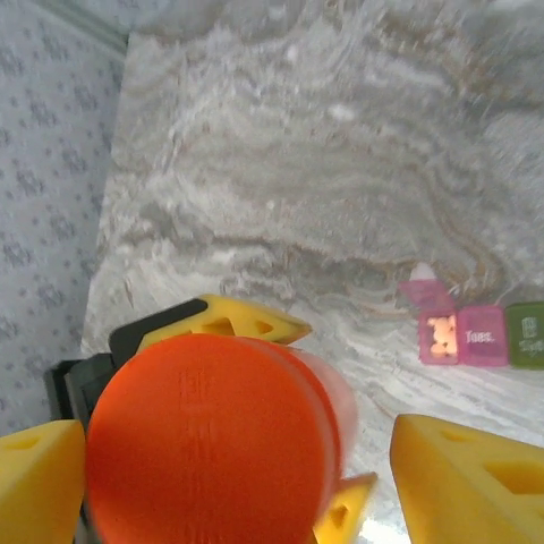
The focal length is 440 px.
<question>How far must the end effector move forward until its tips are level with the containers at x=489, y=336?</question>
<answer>17.3 cm</answer>
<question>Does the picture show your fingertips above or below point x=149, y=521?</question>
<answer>above</answer>
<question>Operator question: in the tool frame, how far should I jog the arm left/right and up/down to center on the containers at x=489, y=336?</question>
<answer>right by 16.6 cm, down by 8.9 cm</answer>
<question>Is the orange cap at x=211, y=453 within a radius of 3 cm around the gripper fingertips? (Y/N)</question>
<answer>Y</answer>
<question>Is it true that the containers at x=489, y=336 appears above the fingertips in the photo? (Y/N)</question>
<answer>Y</answer>
